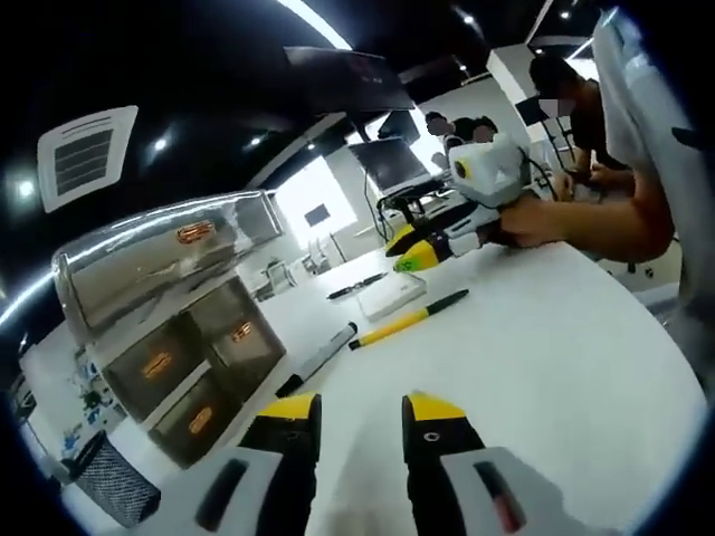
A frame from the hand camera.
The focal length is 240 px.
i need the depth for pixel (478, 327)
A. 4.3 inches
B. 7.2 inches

B.

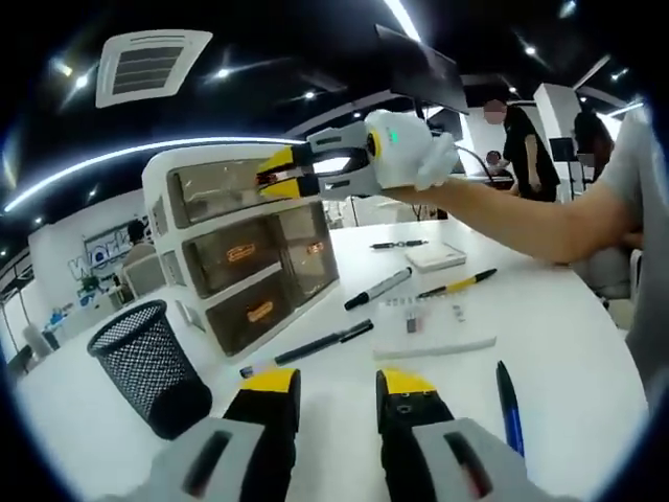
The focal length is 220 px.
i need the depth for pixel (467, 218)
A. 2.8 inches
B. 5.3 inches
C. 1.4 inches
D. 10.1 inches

D.

